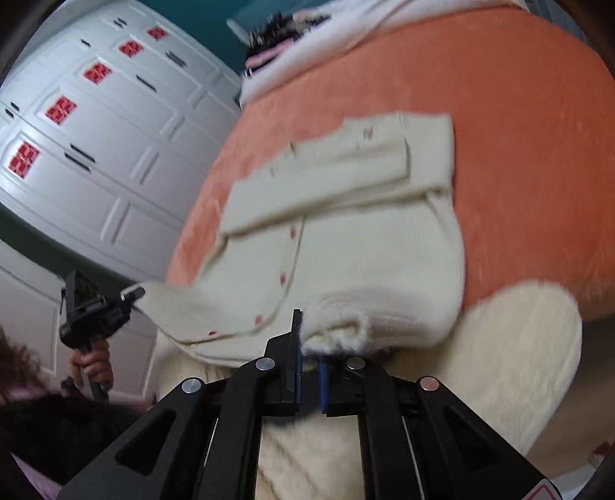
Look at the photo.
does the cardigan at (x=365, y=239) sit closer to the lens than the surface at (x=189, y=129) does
yes
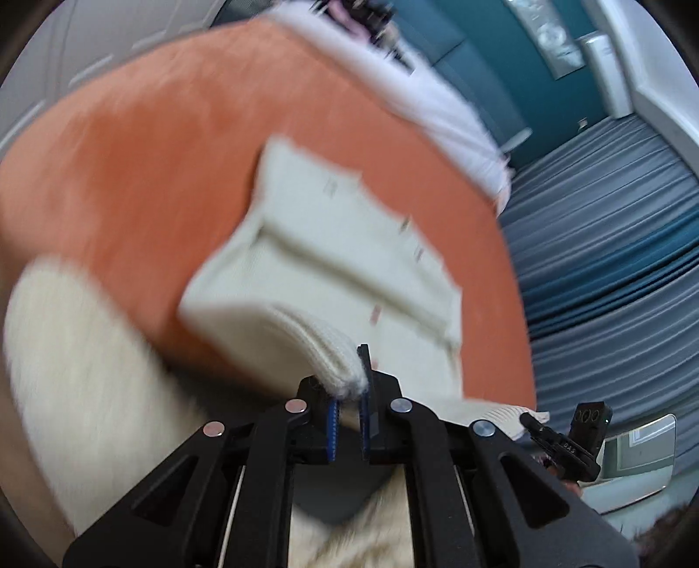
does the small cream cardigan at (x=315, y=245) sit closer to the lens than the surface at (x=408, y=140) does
yes
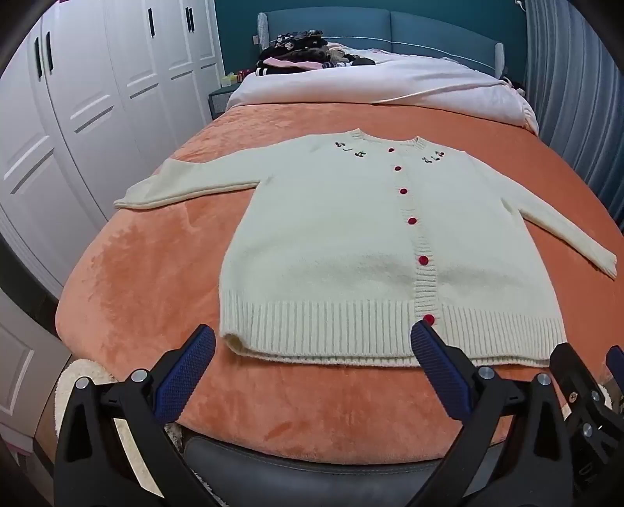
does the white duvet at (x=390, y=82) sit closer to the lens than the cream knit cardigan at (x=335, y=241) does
no
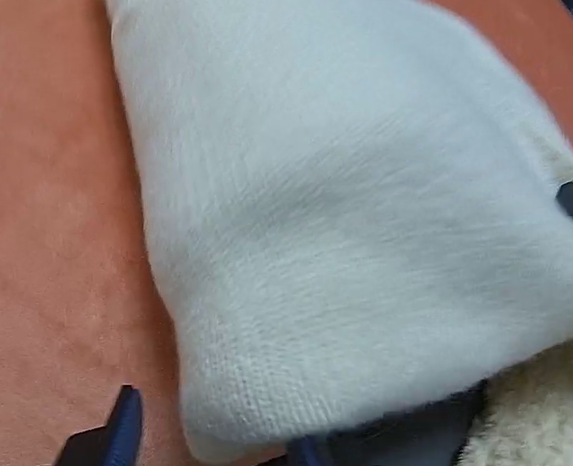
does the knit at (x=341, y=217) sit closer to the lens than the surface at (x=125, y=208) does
yes
